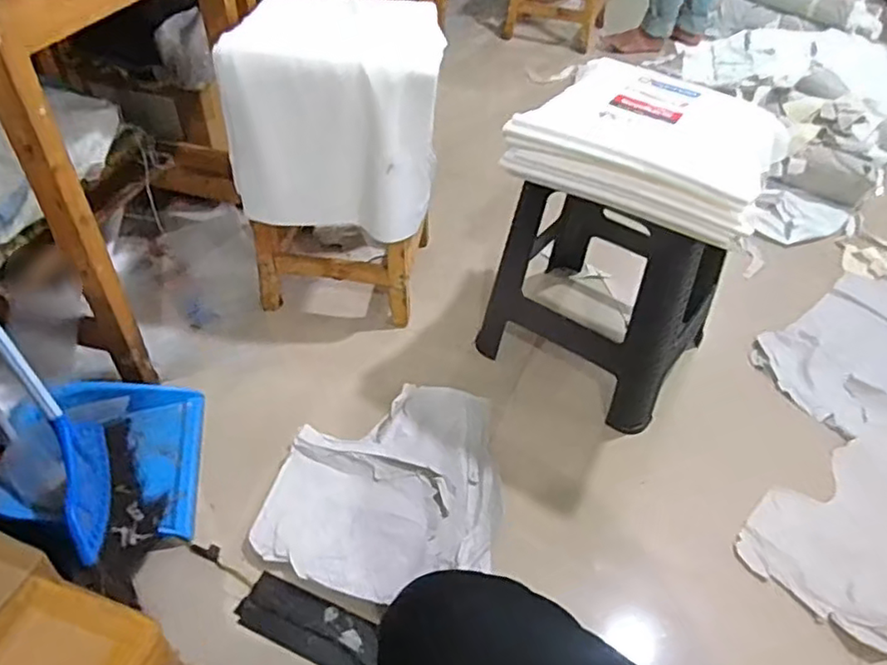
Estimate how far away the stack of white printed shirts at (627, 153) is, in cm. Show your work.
Endpoints: (508, 119), (754, 205)
Real size ≈ 40.0 cm
Apparent size = √((754 - 508)² + (205 - 119)²) = 261 px
Focal length ≈ 640 px
Distance = focal length × real size / apparent size = 640 × 40.0 / 261 = 98.1 cm
